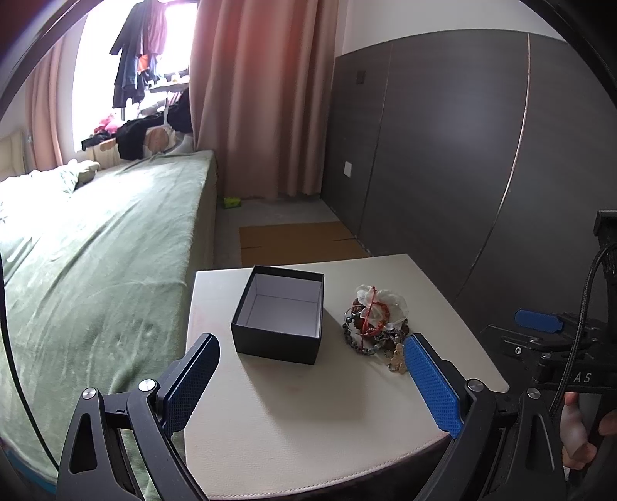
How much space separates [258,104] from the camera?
1253mm

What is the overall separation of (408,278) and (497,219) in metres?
0.406

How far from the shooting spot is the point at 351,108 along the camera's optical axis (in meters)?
1.201

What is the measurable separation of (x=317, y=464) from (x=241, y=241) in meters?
1.224

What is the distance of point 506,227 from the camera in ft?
1.661

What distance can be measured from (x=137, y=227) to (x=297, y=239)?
3.039ft

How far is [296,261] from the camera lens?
118.5 cm

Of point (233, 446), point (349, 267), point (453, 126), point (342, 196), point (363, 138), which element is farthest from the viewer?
point (342, 196)

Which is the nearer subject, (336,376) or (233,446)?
(233,446)

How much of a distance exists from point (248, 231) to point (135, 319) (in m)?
1.136

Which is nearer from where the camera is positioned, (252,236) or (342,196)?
(252,236)

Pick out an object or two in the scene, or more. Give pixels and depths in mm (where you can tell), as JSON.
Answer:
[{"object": "dark panelled wall", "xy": [463, 154], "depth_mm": 603}, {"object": "white table", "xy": [316, 409], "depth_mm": 235}, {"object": "green cover", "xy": [89, 254]}]

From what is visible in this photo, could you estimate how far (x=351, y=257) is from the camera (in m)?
1.251

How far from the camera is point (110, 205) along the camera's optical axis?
2.066ft

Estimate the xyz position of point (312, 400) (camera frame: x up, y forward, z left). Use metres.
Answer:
(-0.153, 0.244, -0.002)

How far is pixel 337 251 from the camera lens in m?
1.286

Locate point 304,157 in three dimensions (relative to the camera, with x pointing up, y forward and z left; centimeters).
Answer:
(79.2, 158.4, 4.4)

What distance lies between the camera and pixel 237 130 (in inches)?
52.17
